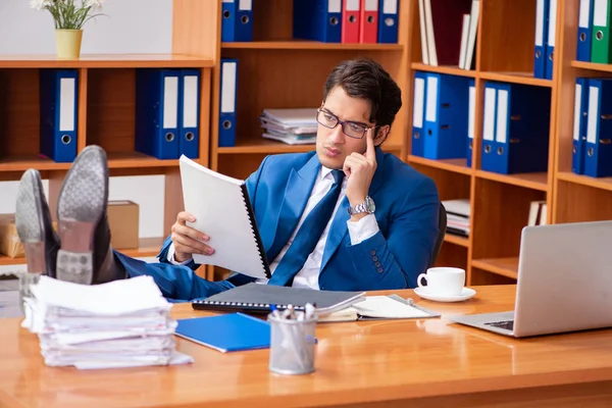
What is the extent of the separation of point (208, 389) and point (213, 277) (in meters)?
3.70

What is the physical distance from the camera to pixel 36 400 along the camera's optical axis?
232 centimetres

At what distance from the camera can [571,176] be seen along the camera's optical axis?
535cm

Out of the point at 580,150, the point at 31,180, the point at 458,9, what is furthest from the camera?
the point at 458,9

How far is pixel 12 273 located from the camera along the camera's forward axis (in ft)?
19.1

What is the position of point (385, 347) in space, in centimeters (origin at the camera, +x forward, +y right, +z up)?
(290, 15, -27)

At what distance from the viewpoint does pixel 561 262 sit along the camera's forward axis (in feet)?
9.82

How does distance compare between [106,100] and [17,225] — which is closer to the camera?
[17,225]

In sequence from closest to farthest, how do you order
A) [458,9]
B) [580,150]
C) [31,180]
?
1. [31,180]
2. [580,150]
3. [458,9]

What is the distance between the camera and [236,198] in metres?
3.60

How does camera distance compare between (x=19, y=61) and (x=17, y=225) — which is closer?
(x=17, y=225)

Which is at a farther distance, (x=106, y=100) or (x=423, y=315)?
(x=106, y=100)

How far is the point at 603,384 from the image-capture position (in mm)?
2884

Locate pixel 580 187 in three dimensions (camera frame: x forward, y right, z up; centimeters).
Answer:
(550, 99, 6)

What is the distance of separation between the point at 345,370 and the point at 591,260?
2.17 ft

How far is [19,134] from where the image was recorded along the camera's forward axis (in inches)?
229

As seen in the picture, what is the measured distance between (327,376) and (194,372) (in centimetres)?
23

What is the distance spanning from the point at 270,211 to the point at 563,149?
61.4 inches

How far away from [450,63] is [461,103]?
173 millimetres

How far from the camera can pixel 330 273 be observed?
3.99 meters

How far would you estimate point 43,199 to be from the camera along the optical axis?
2868 mm

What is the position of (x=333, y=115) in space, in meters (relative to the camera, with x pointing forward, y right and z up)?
(4.03, 0.07, 0.23)

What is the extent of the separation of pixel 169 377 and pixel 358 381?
0.32 metres
